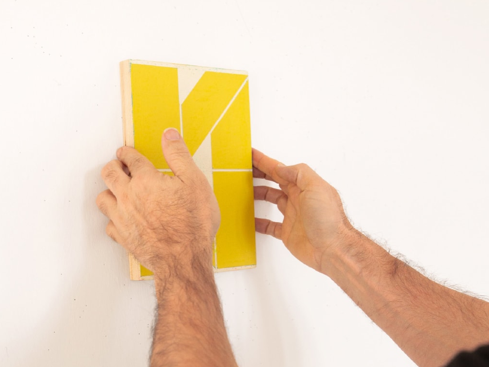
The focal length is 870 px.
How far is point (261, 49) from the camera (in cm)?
83.5
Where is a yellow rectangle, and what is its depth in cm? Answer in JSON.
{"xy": [203, 134], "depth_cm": 79.0}
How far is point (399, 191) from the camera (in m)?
0.945
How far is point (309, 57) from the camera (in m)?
0.867
